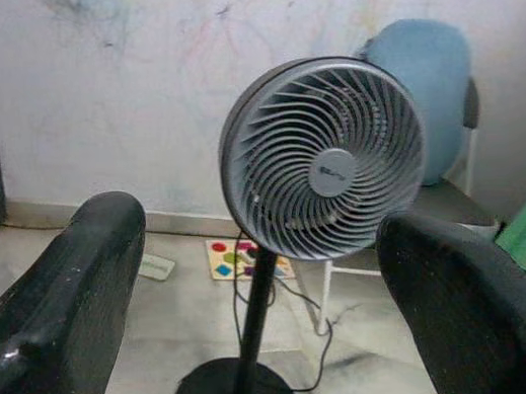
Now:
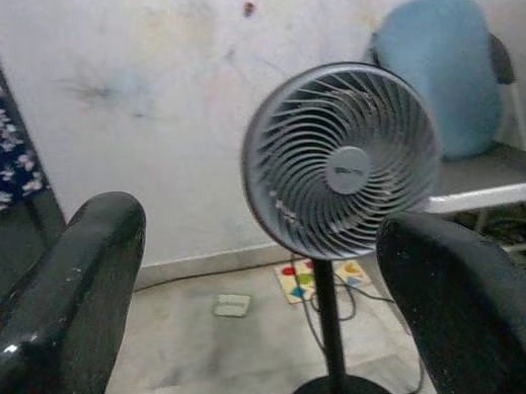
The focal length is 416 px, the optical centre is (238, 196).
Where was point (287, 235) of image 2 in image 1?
[251, 221]
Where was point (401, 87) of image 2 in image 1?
[408, 104]
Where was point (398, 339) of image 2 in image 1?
[306, 337]
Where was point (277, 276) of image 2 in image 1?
[206, 249]
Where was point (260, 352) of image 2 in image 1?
[172, 321]
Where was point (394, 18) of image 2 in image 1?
[393, 31]
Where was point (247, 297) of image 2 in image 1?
[172, 263]
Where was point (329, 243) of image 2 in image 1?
[290, 240]
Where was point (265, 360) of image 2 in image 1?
[175, 329]
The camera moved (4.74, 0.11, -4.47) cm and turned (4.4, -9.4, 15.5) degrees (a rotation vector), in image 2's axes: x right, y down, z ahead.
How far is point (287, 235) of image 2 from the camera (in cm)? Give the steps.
In image 1: (251, 221)
Lens distortion: small
Corrected for the turn = (251, 221) rotated by (-4.4, 9.4, -15.5) degrees = (331, 240)
Shift in x = 331 - 287 = 44 px
Pixels from centre = 331 - 238 = 93 px
Depth = (focal length * move right - pixels from centre * move ahead) / shift = (416 * 4.74 - 93 * (-4.47)) / 44 = (1971.84 - (-415.71)) / 44 = 2387.55 / 44 = 54.3 cm
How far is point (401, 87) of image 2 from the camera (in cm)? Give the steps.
In image 1: (408, 104)
Lens distortion: small
Corrected for the turn = (408, 104) rotated by (-4.4, 9.4, -15.5) degrees = (460, 77)
Shift in x = 460 - 401 = 59 px
Pixels from centre = 460 - 238 = 222 px
Depth = (focal length * move right - pixels from centre * move ahead) / shift = (416 * 4.74 - 222 * (-4.47)) / 59 = (1971.84 - (-992.34)) / 59 = 2964.18 / 59 = 50.2 cm
